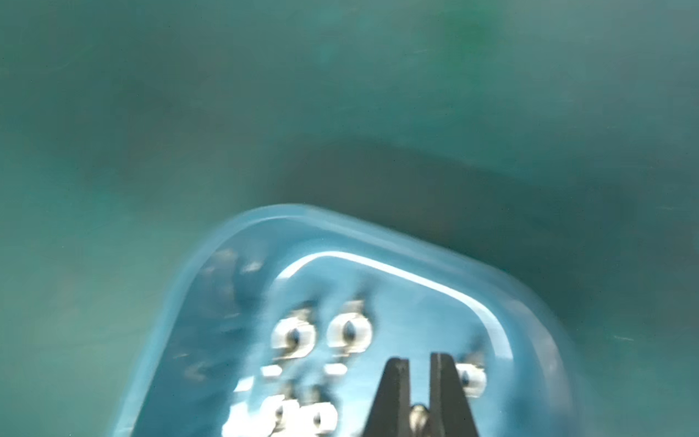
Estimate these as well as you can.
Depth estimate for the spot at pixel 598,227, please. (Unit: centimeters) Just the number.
19.0

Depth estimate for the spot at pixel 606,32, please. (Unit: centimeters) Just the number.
20.2

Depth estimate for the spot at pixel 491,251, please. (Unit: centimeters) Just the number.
20.2

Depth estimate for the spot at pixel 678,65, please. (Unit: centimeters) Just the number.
19.1

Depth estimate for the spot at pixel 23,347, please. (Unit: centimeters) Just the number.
25.7

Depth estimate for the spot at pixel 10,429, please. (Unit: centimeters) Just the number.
25.2

